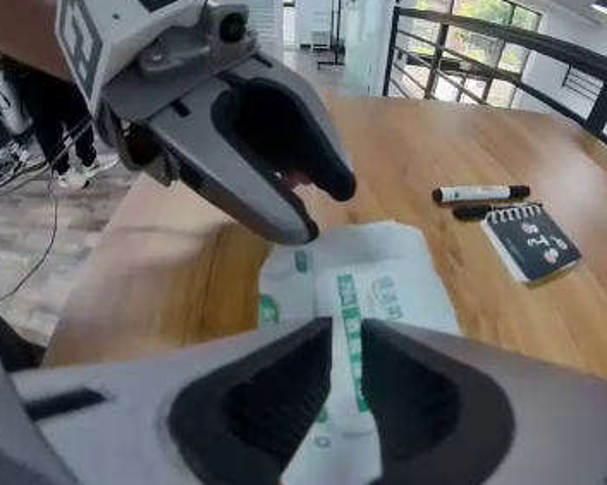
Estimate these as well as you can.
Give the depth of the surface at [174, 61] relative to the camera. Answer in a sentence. The z-distance from the camera to the surface at [174, 61] is 10.2cm.
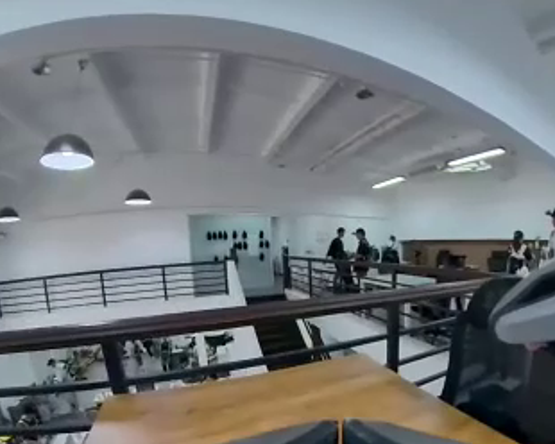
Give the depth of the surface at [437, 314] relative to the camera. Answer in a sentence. The z-distance from the camera to the surface at [437, 314] is 269.5cm.
